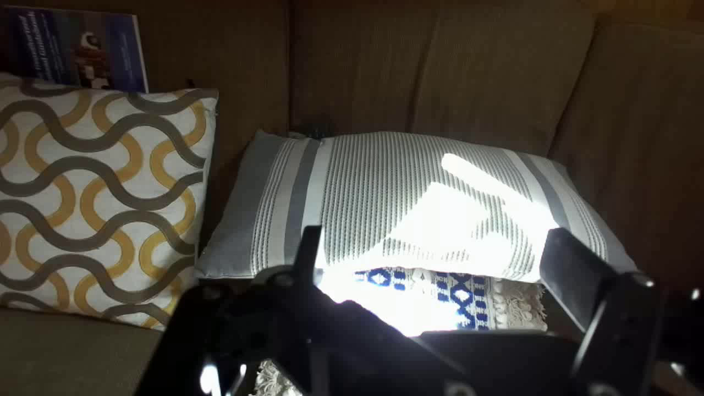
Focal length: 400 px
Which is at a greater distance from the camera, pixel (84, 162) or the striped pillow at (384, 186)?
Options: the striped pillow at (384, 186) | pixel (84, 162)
pixel (84, 162)

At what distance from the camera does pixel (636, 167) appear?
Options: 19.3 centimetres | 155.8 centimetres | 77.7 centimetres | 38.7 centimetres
77.7 centimetres

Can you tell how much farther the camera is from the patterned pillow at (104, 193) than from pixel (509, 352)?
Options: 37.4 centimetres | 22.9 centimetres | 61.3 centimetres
61.3 centimetres

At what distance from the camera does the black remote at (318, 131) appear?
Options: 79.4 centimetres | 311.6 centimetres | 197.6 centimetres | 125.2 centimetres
79.4 centimetres

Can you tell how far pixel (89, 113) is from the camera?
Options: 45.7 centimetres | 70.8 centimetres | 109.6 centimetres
70.8 centimetres

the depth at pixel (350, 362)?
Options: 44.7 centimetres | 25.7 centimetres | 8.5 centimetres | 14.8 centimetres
8.5 centimetres

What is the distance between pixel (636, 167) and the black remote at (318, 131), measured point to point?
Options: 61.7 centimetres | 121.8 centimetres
61.7 centimetres

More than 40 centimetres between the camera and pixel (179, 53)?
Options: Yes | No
Yes

